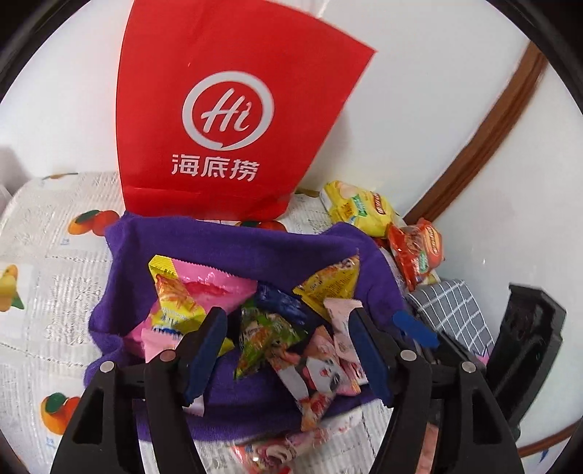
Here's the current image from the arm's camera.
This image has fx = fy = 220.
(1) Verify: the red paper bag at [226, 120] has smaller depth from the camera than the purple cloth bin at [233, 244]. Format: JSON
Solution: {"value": true}
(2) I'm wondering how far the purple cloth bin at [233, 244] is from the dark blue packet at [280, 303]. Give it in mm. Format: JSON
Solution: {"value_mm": 91}
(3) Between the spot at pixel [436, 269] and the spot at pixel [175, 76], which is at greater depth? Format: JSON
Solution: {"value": "spot at pixel [436, 269]"}
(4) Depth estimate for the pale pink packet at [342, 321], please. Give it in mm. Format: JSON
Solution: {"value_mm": 217}
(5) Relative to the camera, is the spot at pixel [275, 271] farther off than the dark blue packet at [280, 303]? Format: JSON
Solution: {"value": true}
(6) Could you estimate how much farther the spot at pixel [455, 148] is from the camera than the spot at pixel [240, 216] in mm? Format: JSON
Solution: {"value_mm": 115}
